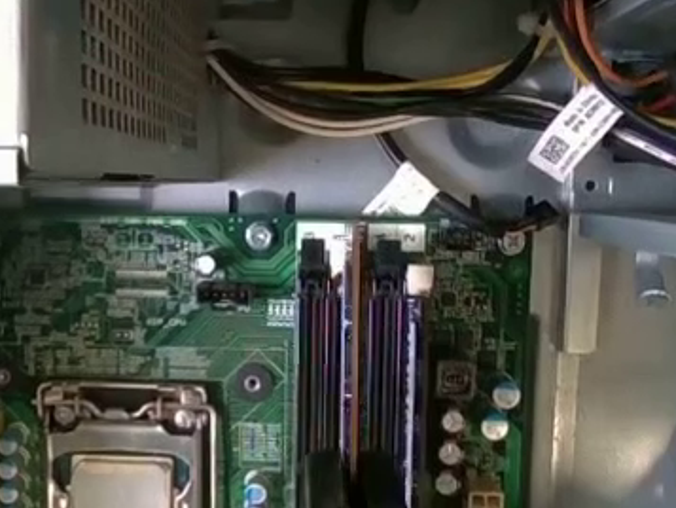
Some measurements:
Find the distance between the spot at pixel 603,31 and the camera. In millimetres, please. 179 mm.
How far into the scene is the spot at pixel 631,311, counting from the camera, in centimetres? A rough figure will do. 24 cm.
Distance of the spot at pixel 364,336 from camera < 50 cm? Yes.
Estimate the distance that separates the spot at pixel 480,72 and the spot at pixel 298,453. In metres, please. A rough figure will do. 0.12 m.
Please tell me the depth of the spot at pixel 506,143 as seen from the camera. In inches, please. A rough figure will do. 9 in.
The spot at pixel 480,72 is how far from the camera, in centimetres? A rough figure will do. 21 cm.
